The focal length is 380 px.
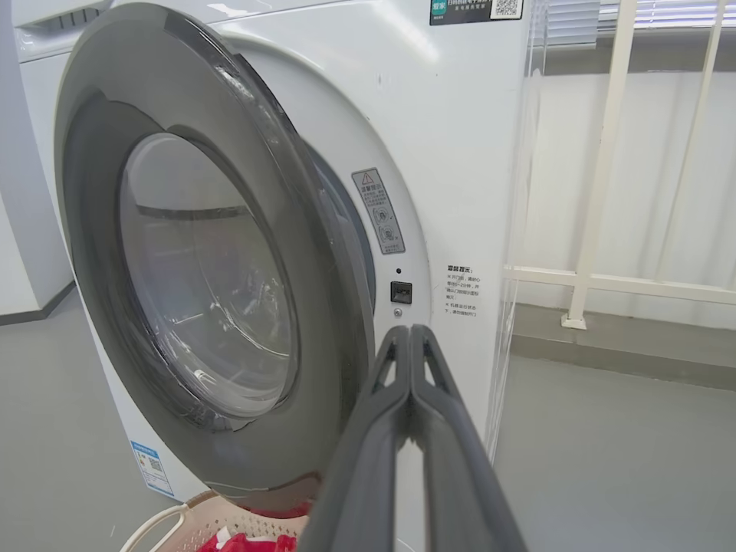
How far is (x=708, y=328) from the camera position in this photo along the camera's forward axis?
3.735 feet

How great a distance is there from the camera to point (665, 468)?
711 millimetres

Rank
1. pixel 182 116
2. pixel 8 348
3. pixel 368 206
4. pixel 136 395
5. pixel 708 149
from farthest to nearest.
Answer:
pixel 8 348, pixel 708 149, pixel 136 395, pixel 368 206, pixel 182 116

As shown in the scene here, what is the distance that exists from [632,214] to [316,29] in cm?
117.5

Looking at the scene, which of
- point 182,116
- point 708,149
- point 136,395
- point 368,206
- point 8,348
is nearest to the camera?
point 182,116

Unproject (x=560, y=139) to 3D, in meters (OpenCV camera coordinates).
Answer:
(0.582, -0.415, 1.128)

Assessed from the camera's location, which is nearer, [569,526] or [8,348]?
[569,526]

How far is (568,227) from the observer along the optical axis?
1177 millimetres

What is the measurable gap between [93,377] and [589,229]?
1.56 meters

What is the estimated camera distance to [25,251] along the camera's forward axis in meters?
1.64

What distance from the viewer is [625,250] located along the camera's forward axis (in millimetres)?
1156

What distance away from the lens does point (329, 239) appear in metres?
0.24

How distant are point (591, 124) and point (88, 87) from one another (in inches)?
46.65

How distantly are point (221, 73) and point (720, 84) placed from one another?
1317mm

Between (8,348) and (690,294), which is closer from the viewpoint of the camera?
(690,294)

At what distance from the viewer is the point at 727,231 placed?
102.1 cm

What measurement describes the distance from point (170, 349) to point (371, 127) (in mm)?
405

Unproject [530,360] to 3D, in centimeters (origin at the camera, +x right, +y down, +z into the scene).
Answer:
(51.5, 26.8, 114.0)

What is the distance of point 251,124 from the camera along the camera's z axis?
0.25m

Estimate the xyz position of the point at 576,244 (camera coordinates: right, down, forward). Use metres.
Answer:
(0.672, -0.102, 1.177)

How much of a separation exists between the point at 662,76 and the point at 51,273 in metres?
2.45

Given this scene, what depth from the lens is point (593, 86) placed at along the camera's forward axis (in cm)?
105.4
